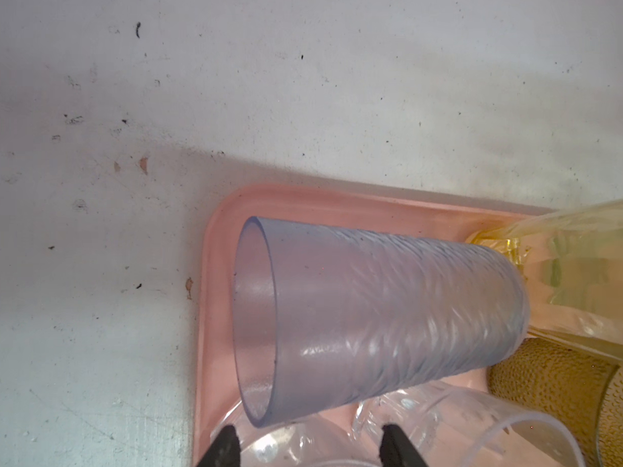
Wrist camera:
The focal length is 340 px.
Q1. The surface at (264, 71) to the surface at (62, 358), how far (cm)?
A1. approx 17.6cm

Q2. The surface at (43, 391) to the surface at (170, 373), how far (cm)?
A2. approx 5.6cm

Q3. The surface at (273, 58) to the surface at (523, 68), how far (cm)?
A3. approx 20.1cm

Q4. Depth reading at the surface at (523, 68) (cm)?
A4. 27.2cm from the camera.

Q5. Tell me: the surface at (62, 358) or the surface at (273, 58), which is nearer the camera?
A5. That would be the surface at (62, 358).

